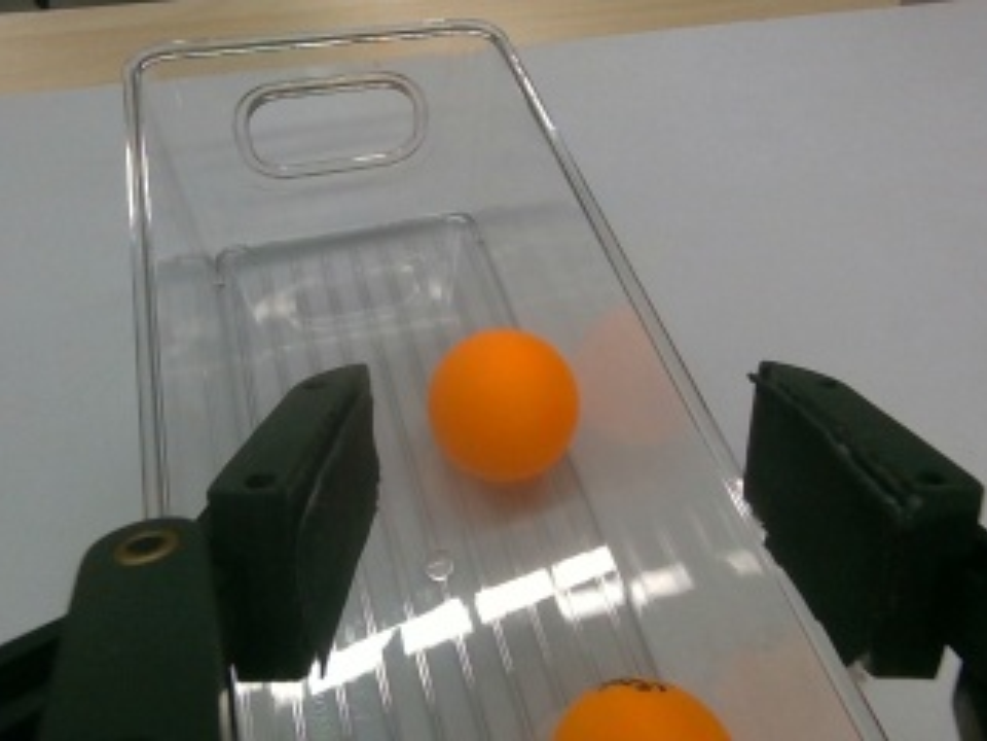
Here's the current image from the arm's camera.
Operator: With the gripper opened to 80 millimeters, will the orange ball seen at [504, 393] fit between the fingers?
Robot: Yep
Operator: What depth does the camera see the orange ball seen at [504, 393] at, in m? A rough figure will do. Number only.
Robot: 0.16
